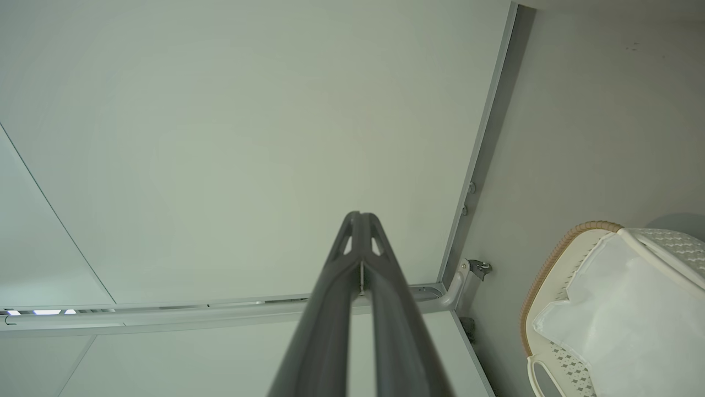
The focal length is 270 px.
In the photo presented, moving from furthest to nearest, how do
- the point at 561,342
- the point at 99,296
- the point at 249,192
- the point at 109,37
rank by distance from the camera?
the point at 99,296 → the point at 249,192 → the point at 109,37 → the point at 561,342

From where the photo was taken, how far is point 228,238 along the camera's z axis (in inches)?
31.93

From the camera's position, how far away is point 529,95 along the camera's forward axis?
641mm

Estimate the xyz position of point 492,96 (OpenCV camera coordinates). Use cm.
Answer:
(36.0, -25.9, 68.8)

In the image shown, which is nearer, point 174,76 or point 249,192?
point 174,76

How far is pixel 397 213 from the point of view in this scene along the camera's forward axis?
853 mm

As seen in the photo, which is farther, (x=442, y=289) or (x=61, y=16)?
(x=442, y=289)

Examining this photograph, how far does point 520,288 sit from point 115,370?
43.88 inches

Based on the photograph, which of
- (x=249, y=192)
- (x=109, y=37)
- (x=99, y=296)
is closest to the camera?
(x=109, y=37)

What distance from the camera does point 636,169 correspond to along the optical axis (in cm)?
41.7

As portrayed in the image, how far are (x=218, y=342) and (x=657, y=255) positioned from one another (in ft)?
3.186

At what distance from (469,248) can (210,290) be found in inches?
35.60

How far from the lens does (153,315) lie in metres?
0.849

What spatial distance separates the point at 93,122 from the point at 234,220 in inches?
15.40

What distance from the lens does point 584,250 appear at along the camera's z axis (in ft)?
1.309

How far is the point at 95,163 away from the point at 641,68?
3.653ft

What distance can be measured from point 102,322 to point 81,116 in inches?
25.43

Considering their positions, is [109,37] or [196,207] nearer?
[109,37]

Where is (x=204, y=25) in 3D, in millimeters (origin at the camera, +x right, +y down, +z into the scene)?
(-296, -346, 530)

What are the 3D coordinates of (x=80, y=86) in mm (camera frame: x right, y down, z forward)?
(-580, -239, 551)

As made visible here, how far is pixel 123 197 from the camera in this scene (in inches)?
27.44

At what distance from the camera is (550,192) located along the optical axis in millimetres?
593

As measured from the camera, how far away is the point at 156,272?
2.770 ft
